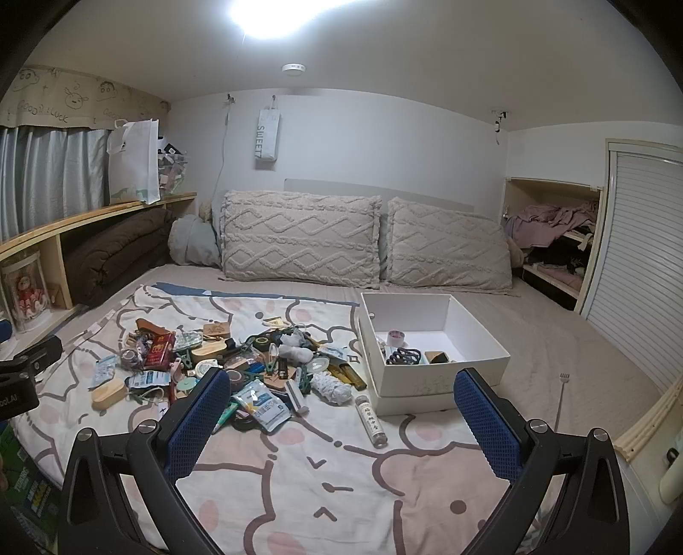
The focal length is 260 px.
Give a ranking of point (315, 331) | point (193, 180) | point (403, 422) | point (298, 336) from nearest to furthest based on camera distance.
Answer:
1. point (403, 422)
2. point (298, 336)
3. point (315, 331)
4. point (193, 180)

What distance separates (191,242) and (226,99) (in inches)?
36.04

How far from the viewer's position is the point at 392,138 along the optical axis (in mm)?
1280

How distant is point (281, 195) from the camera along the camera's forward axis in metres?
1.027

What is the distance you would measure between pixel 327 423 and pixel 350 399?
77 millimetres

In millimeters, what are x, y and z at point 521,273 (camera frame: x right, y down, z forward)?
(1057, -122, 1306)

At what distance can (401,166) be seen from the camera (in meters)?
1.349

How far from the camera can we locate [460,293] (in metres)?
1.069

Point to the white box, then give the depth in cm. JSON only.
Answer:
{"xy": [431, 341], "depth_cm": 67.5}

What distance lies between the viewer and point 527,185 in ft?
4.255

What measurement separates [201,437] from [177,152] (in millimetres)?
1359

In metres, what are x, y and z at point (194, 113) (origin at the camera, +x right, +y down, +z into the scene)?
(-0.899, -1.089, 1.118)

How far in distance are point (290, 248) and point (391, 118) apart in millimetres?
968

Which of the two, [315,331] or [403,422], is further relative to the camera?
[315,331]

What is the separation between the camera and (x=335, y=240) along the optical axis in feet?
3.394

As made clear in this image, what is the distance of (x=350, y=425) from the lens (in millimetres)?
404

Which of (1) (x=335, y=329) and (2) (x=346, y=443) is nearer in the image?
(2) (x=346, y=443)

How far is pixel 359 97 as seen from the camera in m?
1.171
